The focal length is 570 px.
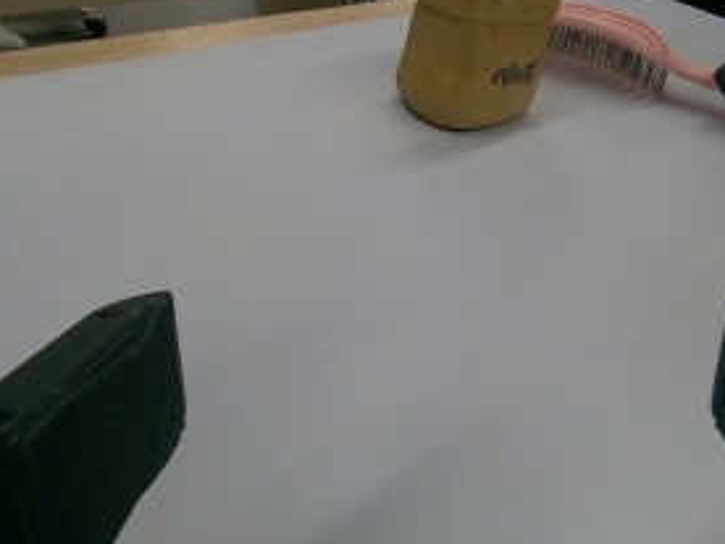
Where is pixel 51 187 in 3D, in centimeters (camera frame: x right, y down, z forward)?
(-13.7, -3.7, 25.7)

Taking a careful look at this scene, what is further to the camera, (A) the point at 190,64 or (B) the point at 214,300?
(A) the point at 190,64

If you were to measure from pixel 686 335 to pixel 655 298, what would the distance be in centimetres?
2.1

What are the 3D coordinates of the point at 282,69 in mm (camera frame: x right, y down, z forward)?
(-52, -131, 374)

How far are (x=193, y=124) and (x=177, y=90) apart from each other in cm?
4.3

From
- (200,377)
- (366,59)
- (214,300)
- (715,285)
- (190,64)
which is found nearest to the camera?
(200,377)

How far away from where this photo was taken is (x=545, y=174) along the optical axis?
0.976ft

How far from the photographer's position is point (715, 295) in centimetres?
23.2

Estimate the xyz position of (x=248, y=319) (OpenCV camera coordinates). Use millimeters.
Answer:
(-41, 17, 205)

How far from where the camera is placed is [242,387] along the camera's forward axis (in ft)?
0.600

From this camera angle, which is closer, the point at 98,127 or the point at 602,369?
the point at 602,369

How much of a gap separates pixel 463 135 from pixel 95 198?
0.631 feet

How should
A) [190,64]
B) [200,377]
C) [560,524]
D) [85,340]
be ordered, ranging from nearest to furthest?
[85,340]
[560,524]
[200,377]
[190,64]

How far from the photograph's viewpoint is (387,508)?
0.509ft

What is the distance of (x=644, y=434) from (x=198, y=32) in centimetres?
39.9

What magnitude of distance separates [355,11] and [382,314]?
15.91 inches

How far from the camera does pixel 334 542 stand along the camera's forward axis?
0.147 metres

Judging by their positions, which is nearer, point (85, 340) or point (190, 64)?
point (85, 340)

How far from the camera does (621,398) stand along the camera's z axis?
189mm

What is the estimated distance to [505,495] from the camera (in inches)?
6.29

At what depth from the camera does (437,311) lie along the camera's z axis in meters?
0.214

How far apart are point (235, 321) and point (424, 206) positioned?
109 millimetres

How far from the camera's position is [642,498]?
16.1 centimetres
